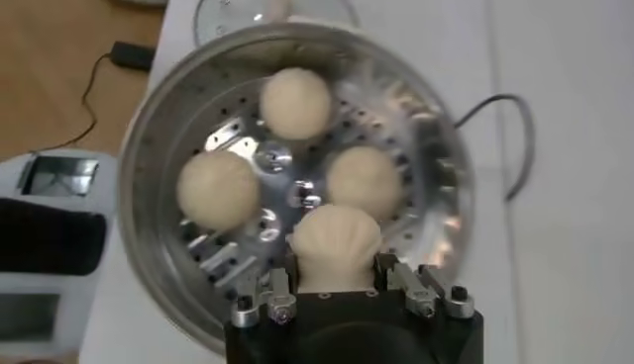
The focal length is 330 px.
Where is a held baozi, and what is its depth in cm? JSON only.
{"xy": [336, 245], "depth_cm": 22.8}
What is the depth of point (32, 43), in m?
1.320
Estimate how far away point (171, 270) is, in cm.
27.5
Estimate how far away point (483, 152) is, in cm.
57.5
